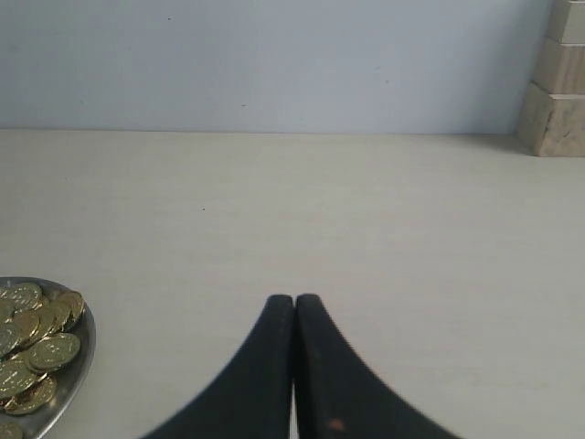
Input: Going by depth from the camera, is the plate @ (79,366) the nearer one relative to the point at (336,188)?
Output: yes
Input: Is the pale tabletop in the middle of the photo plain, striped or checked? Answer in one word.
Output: Plain
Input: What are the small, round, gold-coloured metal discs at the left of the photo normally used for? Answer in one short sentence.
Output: They look like coins, which are normally used as money to pay for things.
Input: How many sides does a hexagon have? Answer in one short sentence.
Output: A hexagon has six sides.
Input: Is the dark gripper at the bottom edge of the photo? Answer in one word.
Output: Yes
